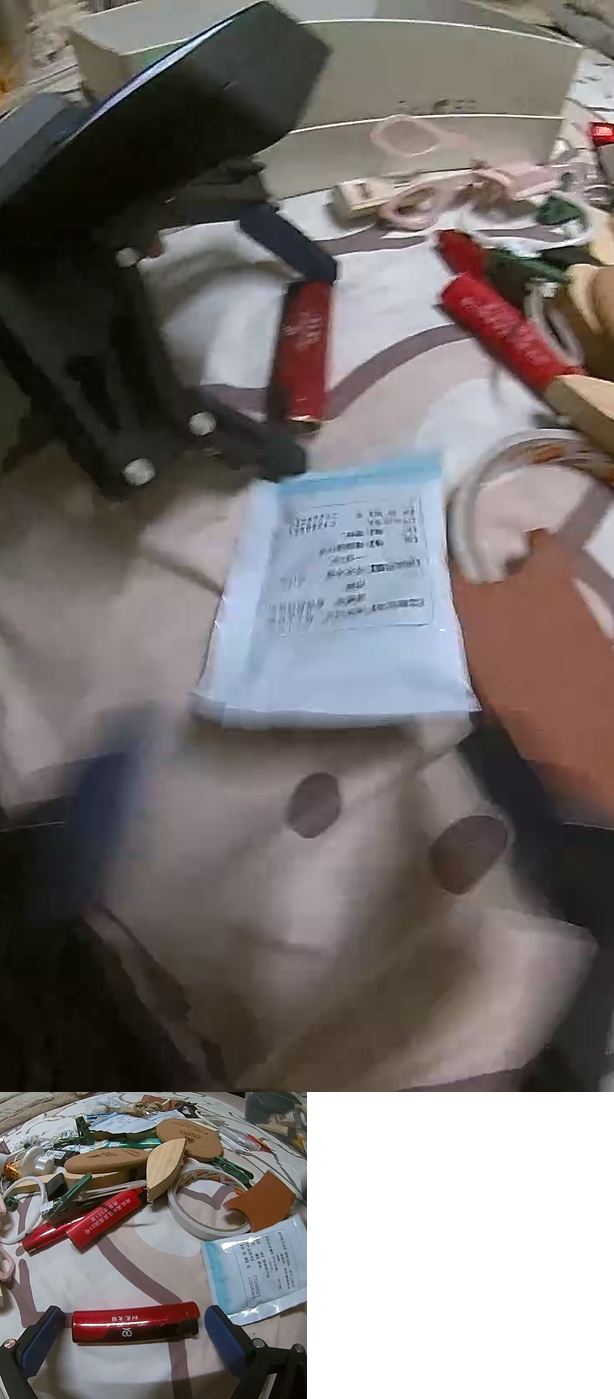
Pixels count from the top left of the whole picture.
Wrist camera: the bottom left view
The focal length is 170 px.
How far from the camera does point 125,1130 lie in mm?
193

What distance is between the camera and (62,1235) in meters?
0.130

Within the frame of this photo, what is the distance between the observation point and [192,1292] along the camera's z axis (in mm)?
111

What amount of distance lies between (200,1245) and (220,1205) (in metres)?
0.055

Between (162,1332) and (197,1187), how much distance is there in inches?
5.61

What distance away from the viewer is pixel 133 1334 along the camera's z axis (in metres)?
0.089

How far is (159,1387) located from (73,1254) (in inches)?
4.51

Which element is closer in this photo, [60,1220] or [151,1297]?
[151,1297]

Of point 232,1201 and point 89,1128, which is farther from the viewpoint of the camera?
point 89,1128

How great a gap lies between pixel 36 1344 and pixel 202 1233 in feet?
0.446

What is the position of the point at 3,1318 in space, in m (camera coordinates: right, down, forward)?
(-0.120, 0.058, 0.087)

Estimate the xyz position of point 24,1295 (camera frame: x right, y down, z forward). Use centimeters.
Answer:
(-10.2, 3.9, 10.2)

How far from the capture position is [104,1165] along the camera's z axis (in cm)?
13.4

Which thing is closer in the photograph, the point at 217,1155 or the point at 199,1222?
the point at 199,1222

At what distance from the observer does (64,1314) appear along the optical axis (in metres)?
0.097

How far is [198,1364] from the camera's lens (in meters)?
0.083

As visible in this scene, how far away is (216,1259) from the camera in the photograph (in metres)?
0.117

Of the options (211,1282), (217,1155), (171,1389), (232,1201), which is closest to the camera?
(171,1389)

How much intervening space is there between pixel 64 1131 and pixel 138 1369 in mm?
343

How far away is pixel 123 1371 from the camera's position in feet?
0.262

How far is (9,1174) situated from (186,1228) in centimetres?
25.5

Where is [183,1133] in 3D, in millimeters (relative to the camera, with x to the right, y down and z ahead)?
(46, -156, 196)

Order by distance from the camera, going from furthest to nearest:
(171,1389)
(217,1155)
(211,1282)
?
(217,1155) > (211,1282) > (171,1389)
